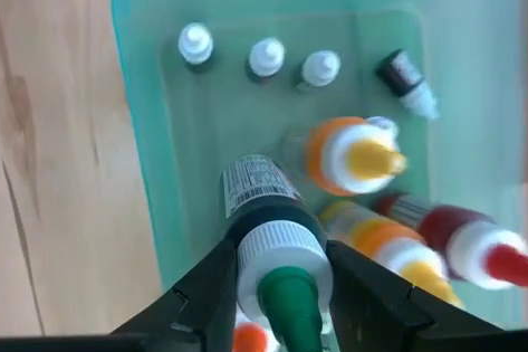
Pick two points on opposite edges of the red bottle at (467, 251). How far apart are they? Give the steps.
Real span ≈ 3.1 cm
Endpoints: (457, 278), (482, 214)
Span in pixels = sqrt((482 - 457)^2 + (278 - 214)^2) = 69 px
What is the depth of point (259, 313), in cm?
9.9
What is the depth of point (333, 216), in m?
0.219
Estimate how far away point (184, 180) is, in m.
0.232
